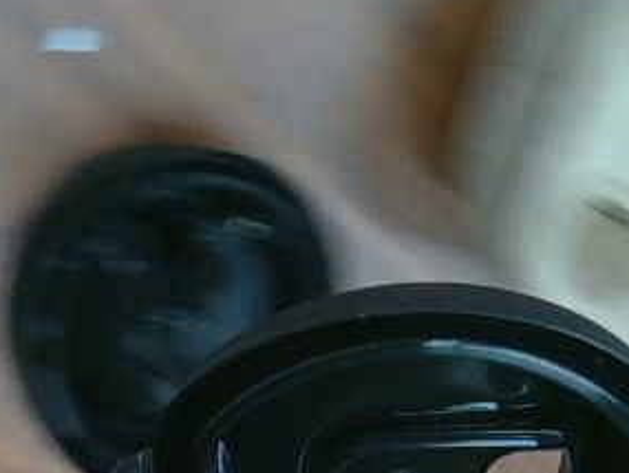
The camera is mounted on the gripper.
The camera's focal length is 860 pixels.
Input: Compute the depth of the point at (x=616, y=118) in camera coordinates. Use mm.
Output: Around 250mm.
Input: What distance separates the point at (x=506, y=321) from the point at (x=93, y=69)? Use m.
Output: Best guess: 0.168m.
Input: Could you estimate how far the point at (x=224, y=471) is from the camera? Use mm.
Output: The camera is 131mm from the point at (x=224, y=471).
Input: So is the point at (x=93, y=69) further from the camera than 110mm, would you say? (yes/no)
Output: Yes.
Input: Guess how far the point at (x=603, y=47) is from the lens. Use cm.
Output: Roughly 19.6cm from the viewpoint.
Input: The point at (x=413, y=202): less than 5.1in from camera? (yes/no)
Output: No.
